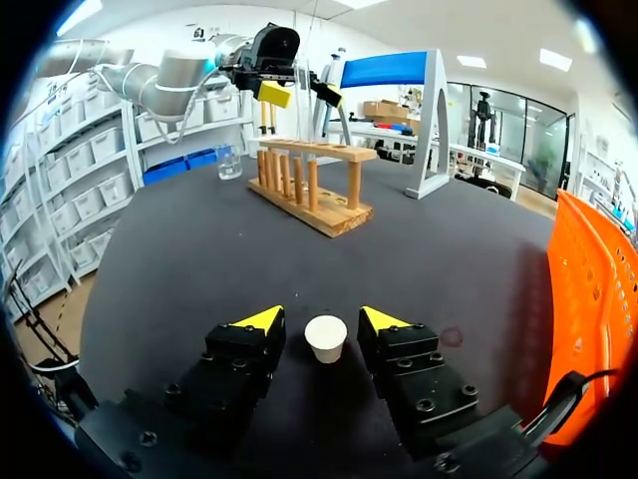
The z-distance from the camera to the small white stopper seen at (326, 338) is 0.09 m.
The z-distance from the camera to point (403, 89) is 3.50 m.
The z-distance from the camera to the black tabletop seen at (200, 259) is 0.19 m.
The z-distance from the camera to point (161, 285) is 0.15 m.
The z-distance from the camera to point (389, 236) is 0.22 m.
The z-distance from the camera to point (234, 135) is 2.08 m.
